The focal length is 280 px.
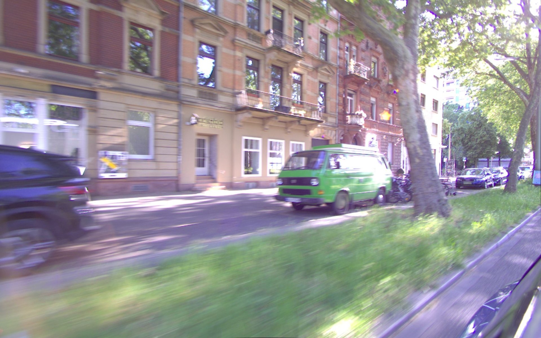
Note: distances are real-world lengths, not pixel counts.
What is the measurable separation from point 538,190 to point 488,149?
53135 mm

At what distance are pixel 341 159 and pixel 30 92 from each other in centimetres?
1068

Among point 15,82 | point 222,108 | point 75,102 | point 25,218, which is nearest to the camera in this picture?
point 25,218

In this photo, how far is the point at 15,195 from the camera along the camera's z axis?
3465mm

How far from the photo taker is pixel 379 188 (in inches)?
375

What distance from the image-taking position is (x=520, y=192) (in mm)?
13055

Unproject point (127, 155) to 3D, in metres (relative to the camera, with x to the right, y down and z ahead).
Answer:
(-5.94, -0.44, 11.90)

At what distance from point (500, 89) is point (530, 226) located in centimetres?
3502

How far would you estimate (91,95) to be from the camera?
1088cm

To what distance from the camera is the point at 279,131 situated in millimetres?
17322

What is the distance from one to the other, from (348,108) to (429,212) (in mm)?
18776

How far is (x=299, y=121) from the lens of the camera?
56.0 ft

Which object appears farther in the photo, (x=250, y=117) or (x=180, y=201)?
(x=250, y=117)

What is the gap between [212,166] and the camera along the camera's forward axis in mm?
15000

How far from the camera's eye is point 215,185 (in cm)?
1414

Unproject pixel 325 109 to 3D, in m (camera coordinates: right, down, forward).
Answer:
(4.38, -4.07, 20.93)

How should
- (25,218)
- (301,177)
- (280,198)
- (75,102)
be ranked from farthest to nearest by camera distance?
(75,102), (280,198), (301,177), (25,218)

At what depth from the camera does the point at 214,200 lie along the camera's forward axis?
10.4 meters

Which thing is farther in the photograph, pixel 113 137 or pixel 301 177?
pixel 113 137

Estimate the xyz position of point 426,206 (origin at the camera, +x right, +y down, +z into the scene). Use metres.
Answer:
(3.93, 0.98, 6.91)

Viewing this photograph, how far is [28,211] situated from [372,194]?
8.52 m

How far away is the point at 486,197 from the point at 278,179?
9.67m
